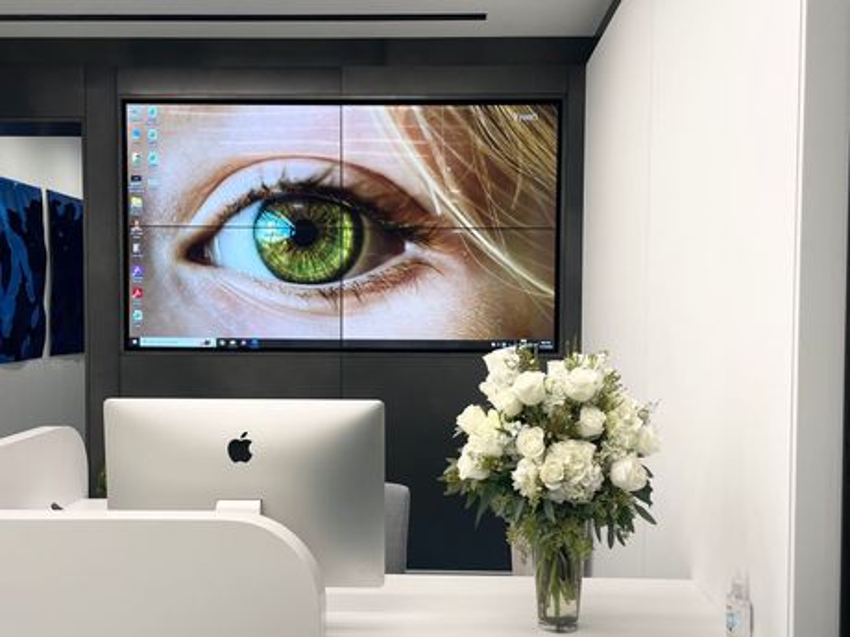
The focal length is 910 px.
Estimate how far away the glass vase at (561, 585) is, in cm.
173.0
